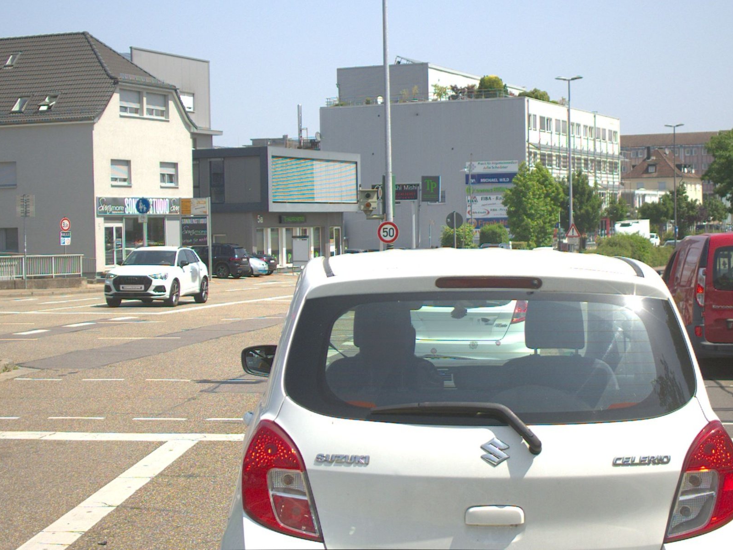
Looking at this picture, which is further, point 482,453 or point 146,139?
point 146,139

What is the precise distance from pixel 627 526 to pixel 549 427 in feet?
1.60

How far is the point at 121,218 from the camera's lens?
7646 centimetres

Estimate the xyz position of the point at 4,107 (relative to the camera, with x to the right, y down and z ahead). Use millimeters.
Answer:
(-18108, -8343, 78338)

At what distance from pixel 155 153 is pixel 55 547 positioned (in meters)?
71.9

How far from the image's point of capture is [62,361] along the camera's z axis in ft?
69.2

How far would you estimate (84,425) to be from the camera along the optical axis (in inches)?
537

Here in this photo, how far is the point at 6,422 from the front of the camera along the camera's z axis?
1377cm

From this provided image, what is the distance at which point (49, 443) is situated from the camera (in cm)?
1239

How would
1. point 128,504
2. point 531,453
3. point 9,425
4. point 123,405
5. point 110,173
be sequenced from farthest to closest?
point 110,173
point 123,405
point 9,425
point 128,504
point 531,453

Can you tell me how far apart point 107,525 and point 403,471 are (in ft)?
15.3

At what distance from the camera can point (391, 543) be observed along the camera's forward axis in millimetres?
4374

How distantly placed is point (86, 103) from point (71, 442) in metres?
65.6

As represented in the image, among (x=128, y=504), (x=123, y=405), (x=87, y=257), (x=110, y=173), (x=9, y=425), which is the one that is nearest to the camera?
(x=128, y=504)

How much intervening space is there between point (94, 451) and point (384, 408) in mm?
7007

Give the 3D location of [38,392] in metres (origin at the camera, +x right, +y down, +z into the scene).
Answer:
(-3.49, 1.24, 16.72)

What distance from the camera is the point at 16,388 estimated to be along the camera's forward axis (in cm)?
1723

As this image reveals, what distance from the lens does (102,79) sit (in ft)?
255

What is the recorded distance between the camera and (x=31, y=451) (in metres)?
12.0

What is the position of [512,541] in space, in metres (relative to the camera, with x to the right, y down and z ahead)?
(0.40, 0.73, 4.35)

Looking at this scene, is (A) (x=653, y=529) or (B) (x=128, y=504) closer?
(A) (x=653, y=529)

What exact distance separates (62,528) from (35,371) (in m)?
11.2

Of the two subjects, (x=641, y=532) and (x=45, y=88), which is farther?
(x=45, y=88)
